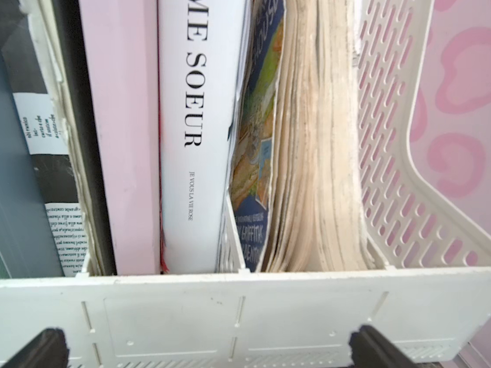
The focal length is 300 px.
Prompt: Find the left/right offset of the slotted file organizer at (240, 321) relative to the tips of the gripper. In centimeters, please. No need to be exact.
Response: right: 2 cm

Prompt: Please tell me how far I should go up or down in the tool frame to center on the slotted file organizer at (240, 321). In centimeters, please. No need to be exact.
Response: down: 5 cm

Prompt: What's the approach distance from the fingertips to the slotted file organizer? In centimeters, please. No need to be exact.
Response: 5 cm

